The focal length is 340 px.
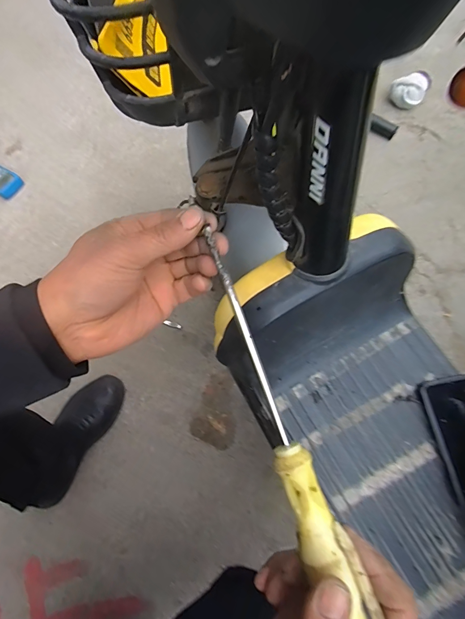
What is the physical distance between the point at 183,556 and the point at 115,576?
0.132m

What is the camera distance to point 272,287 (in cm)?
32.6

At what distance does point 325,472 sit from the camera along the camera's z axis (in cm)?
37.6

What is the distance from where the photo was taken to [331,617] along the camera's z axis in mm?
170

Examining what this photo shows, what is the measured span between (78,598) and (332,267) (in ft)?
2.454

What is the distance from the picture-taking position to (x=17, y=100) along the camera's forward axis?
101.7 cm

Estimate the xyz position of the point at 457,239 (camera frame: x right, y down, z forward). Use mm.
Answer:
(545, -169, 820)

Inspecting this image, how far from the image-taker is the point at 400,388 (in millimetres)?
400

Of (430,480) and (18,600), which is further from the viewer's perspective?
(18,600)

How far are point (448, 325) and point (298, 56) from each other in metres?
0.742

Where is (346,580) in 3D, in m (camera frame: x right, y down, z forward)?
(0.061, 0.145, 0.180)

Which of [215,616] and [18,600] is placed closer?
[215,616]

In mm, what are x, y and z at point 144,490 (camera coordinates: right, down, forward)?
(-176, 362, 677)

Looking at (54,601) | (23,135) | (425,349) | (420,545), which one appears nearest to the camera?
(420,545)

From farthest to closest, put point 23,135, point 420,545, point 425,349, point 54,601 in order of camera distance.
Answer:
point 23,135
point 54,601
point 425,349
point 420,545

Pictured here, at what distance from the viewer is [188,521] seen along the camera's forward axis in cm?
65.6

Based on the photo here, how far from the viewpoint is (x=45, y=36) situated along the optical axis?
1052 mm

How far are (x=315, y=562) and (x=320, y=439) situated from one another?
0.207 meters

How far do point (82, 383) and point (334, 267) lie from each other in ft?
2.063

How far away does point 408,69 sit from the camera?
0.965 metres

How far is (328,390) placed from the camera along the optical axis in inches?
16.01

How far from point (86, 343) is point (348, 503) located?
1.050 ft

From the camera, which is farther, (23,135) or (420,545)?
(23,135)
